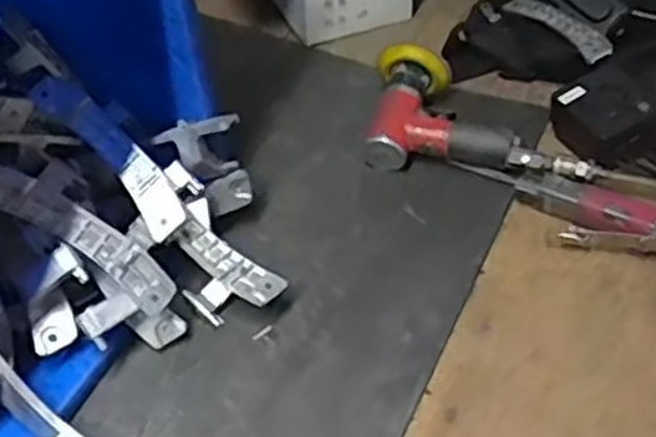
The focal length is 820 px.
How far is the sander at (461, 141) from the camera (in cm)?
75.6
